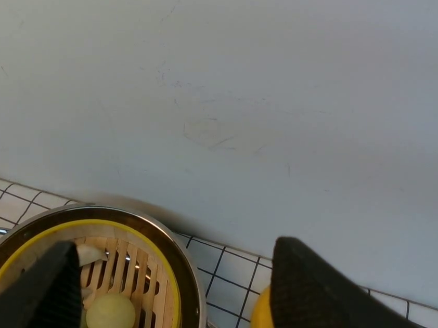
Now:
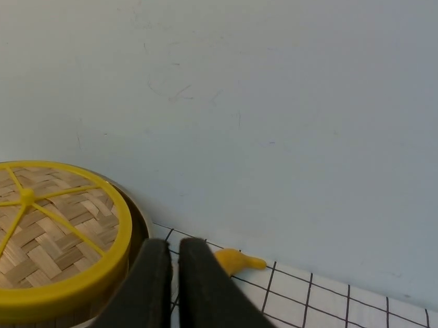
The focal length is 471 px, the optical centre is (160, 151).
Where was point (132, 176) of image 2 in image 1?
[177, 204]
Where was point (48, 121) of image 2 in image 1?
[83, 157]
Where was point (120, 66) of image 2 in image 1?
[149, 117]
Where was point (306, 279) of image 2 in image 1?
hidden
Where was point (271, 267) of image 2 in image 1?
hidden
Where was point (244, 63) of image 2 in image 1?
[290, 123]
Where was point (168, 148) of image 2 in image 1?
[211, 186]
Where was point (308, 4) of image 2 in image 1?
[367, 72]
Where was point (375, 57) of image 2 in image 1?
out of view
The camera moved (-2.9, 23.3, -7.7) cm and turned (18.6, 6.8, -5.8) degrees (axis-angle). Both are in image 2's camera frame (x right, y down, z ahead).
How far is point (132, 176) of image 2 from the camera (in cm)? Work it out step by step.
Match in image 1: (177, 204)
Lens distortion: small
Without the rotation = (177, 204) rotated by (-18.6, -6.8, 5.8) degrees = (105, 370)
Shift in y = 370 − 176 = 194 px
Pixels from centre = 370 − 151 = 219 px
Depth = (focal length × move down − pixels from centre × move ahead) ÷ shift = (471 × 23.3 − 219 × (-7.7)) ÷ 194 = (10974.3 − (-1686.3)) ÷ 194 = 12660.6 ÷ 194 = 65.3 cm
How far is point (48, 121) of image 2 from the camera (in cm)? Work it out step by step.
Match in image 1: (83, 157)
Lens distortion: small
Without the rotation = (83, 157) rotated by (-18.6, -6.8, 5.8) degrees = (9, 307)
Shift in y = 307 − 121 = 186 px
Pixels from centre = 307 − 151 = 156 px
Depth = (focal length × move down − pixels from centre × move ahead) ÷ shift = (471 × 23.3 − 156 × (-7.7)) ÷ 186 = (10974.3 − (-1201.2)) ÷ 186 = 12175.5 ÷ 186 = 65.5 cm
